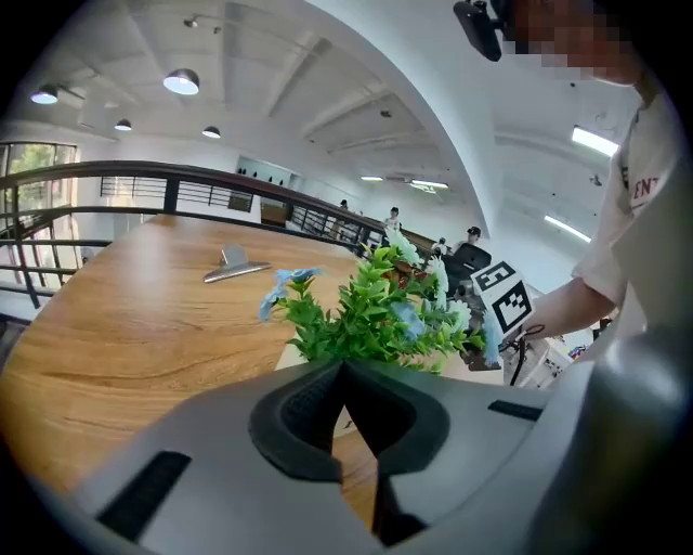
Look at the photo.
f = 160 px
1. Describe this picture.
A grey and black gripper points towards a leafy plant with blue and white flowers on a wooden table, with a person standing on the right and a bright white room with railings and hanging lamps behind.
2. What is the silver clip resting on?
The silver clip is resting on the wooden table.
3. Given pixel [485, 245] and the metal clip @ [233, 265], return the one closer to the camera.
Going with the metal clip @ [233, 265].
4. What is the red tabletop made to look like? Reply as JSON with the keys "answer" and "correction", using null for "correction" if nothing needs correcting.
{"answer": "wood", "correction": "The tabletop is light brown, not red."}
